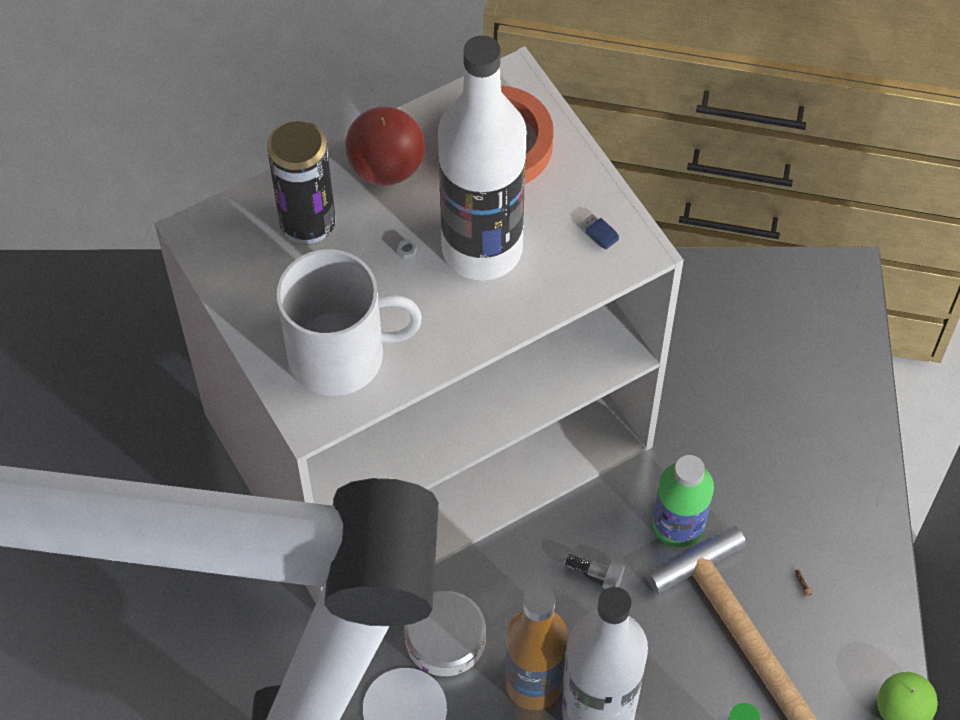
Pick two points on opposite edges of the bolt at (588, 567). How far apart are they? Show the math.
Actual size ≈ 6.4 cm
Edges: (565, 558), (620, 579)
Apparent size = √((620 − 565)² + (579 − 558)²) = 59 px
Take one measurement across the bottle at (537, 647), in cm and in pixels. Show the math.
Actual size ≈ 5.8 cm
Edges: (506, 645), (565, 649)
Apparent size = √((565 − 506)² + (649 − 645)²) = 59 px
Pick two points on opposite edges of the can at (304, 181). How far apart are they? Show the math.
Actual size ≈ 5.1 cm
Edges: (273, 185), (330, 178)
Apparent size = √((330 − 273)² + (185 − 178)²) = 57 px
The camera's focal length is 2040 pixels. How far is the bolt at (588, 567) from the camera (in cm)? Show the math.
Depth = focal length × actual size ÷ apparent size = 2040 × 6.4 ÷ 59 = 221.3 cm
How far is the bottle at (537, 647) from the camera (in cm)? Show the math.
Depth = focal length × actual size ÷ apparent size = 2040 × 5.8 ÷ 59 = 200.5 cm
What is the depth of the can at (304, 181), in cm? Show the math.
Depth = focal length × actual size ÷ apparent size = 2040 × 5.1 ÷ 57 = 182.5 cm
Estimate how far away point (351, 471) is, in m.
2.020
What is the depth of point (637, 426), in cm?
224.3
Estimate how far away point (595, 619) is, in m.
1.894
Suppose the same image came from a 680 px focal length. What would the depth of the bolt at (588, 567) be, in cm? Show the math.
Depth = focal length × actual size ÷ apparent size = 680 × 6.4 ÷ 59 = 73.8 cm
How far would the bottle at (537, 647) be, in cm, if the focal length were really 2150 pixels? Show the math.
Depth = focal length × actual size ÷ apparent size = 2150 × 5.8 ÷ 59 = 211.4 cm
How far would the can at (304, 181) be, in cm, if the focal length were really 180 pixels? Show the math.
Depth = focal length × actual size ÷ apparent size = 180 × 5.1 ÷ 57 = 16.1 cm
